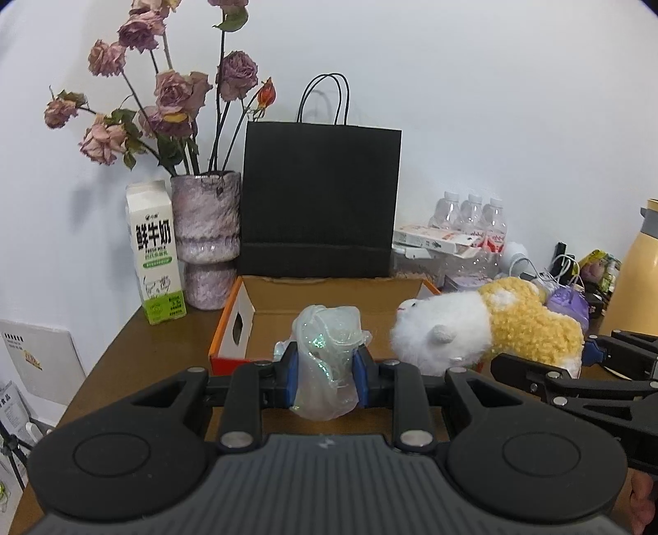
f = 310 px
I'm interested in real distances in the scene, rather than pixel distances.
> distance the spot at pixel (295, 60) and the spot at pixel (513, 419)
Roughly 62.6cm
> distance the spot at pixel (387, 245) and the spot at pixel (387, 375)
Roughly 42.7cm
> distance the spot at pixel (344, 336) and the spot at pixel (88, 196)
Roughly 69.7cm
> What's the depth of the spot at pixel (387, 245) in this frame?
Roughly 51.4cm
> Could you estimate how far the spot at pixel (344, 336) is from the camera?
Roughly 14.1cm
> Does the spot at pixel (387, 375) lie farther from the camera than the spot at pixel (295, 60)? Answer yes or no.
No
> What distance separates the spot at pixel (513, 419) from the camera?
Roughly 6.0cm
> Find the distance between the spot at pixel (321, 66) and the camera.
Roughly 49.4cm
